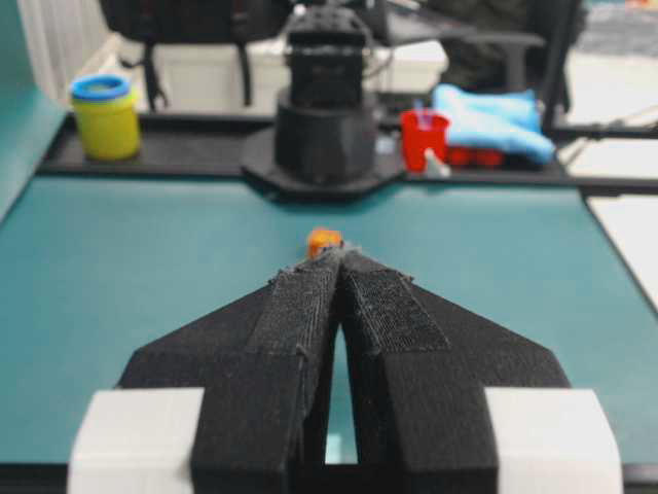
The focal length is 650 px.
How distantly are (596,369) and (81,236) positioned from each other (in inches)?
21.50

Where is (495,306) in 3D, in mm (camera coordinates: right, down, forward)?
(172, 61, 633)

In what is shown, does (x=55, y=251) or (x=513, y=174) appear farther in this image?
(x=513, y=174)

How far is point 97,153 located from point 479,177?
0.525 metres

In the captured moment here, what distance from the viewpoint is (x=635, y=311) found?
24.77 inches

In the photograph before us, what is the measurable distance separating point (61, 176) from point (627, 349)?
2.329 ft

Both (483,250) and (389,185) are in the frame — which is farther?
(389,185)

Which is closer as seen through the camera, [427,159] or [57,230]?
[57,230]

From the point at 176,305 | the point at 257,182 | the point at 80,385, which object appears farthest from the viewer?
the point at 257,182

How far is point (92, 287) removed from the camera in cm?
64.6

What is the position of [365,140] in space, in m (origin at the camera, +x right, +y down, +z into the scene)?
(0.058, -0.124, 0.794)

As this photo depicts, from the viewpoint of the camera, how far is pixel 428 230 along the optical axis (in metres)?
0.765

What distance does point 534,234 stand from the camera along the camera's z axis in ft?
2.502

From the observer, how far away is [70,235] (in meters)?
0.737

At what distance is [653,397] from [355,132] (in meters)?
0.424

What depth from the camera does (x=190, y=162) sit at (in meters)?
0.919

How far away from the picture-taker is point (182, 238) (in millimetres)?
735

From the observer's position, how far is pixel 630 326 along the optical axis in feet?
1.996

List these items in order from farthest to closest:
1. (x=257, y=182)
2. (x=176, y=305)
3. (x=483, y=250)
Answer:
(x=257, y=182) → (x=483, y=250) → (x=176, y=305)

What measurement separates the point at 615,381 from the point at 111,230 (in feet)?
1.777

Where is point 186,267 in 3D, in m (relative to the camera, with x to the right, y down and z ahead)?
(-0.136, 0.025, 0.683)

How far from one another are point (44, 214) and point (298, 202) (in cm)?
30.5

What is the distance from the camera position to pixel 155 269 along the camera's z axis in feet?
2.223
